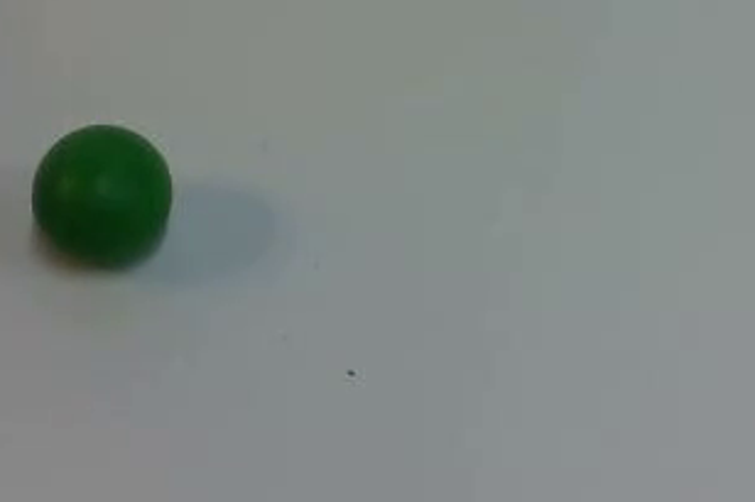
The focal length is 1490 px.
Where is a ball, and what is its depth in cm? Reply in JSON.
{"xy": [104, 194], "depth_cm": 45.3}
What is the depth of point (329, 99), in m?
0.532
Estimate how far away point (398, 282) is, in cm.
47.8
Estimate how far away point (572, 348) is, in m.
0.463
